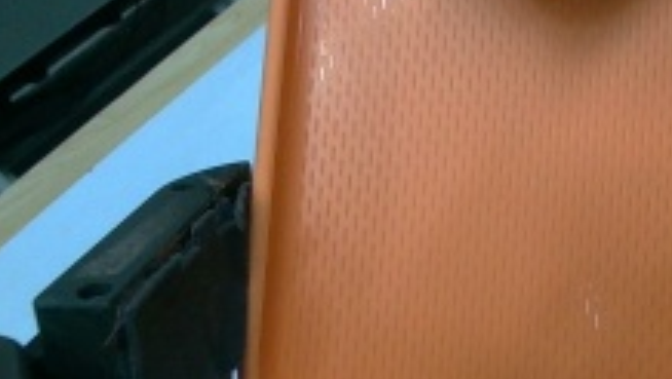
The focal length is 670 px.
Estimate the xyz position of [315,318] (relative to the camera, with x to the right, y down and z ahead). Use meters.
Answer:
(-0.002, 0.019, 0.101)

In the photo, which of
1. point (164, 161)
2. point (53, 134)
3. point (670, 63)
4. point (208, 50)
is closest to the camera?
point (670, 63)

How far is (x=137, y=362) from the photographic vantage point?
2.70 inches

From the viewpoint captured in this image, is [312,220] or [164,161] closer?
[312,220]

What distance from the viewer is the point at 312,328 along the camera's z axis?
101mm

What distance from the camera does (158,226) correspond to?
8.4cm

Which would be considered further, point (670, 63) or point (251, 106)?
point (251, 106)

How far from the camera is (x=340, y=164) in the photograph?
10.2 centimetres

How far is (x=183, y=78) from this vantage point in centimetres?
51.2

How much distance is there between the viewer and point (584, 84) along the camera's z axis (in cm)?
9.7

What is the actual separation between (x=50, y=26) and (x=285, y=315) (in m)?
1.764

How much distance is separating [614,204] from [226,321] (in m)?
0.057

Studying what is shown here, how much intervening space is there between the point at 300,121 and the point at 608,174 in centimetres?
4.7

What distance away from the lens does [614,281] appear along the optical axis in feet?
0.308

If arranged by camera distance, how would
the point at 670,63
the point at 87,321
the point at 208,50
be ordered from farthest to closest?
the point at 208,50
the point at 670,63
the point at 87,321

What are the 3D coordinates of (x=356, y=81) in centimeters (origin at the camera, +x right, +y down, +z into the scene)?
(0.3, -1.6, 10.3)

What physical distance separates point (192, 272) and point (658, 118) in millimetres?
69

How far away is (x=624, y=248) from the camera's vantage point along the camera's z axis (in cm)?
9.4

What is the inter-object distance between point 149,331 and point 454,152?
0.050 metres

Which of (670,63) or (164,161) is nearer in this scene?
(670,63)

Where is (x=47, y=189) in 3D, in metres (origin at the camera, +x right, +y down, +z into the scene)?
(-0.186, 0.000, 0.480)

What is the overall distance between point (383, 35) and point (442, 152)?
0.020 m

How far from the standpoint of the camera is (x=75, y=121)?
1.923 meters
